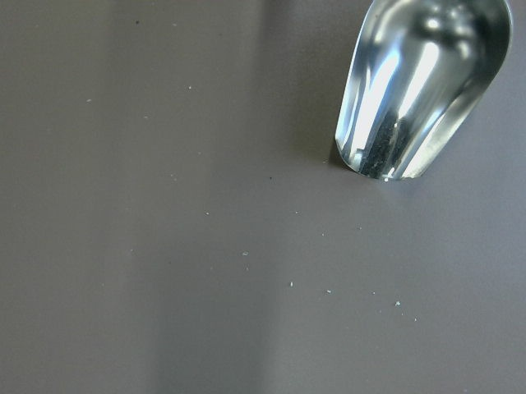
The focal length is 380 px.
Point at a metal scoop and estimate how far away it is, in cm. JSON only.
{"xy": [428, 57], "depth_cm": 27.1}
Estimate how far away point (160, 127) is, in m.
0.306
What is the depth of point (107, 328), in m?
0.302
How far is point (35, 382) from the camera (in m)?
0.303
